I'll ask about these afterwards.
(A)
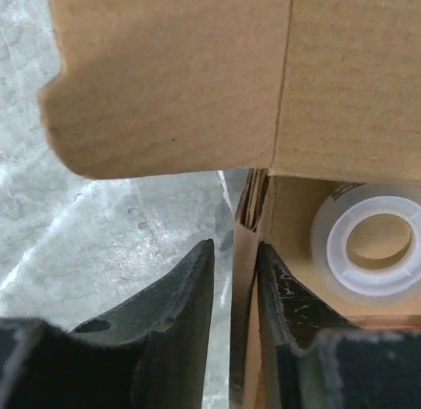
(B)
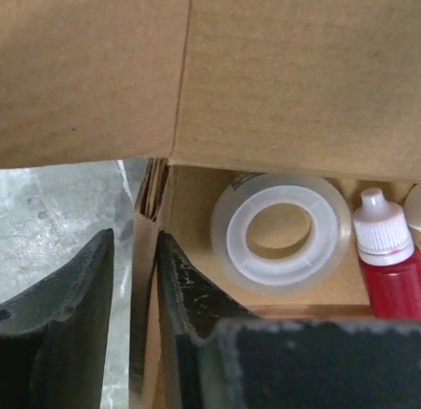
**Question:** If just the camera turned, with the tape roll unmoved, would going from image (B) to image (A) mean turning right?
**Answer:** No.

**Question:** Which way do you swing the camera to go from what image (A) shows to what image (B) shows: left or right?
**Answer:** Right.

